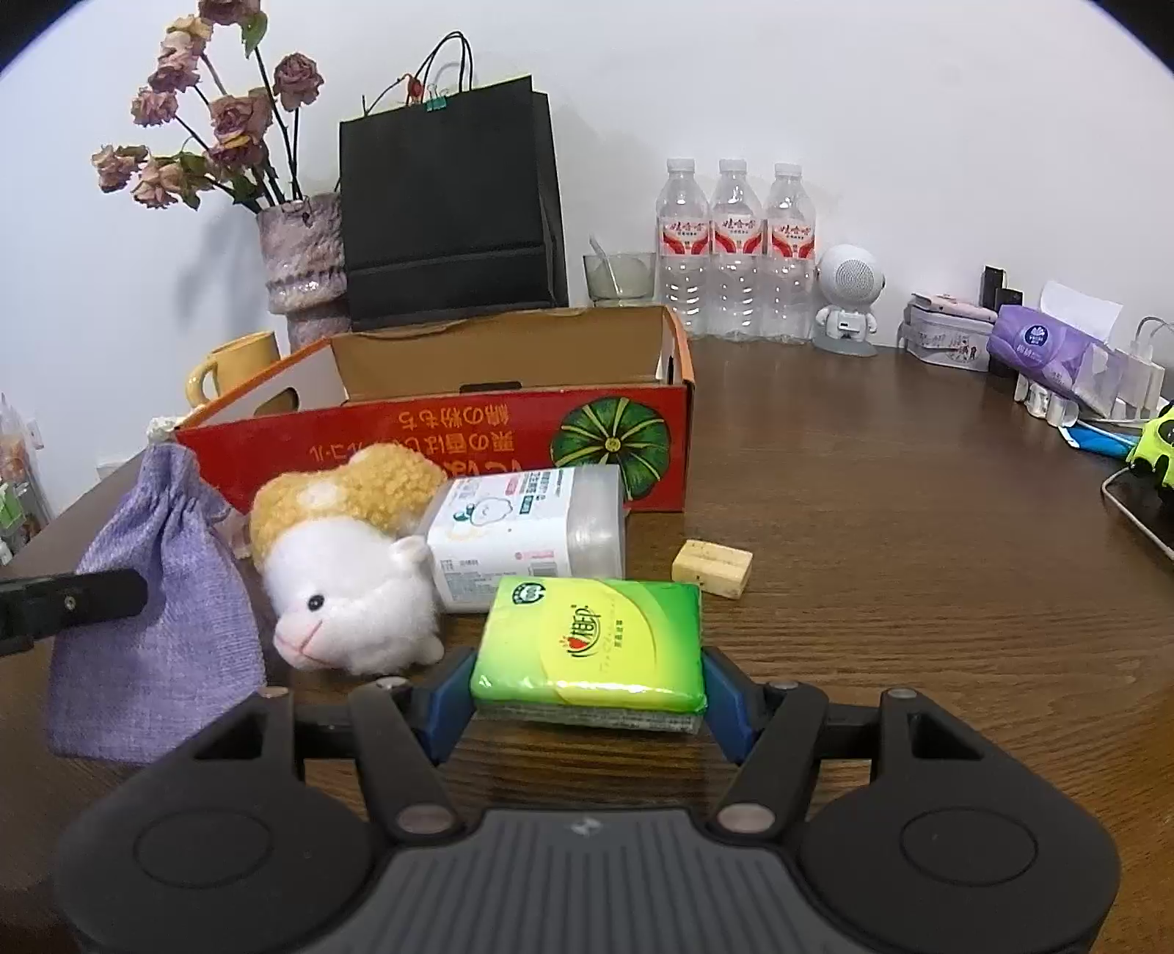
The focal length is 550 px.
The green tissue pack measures 56 millimeters across.
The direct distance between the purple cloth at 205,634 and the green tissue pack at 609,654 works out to 161 millimeters.
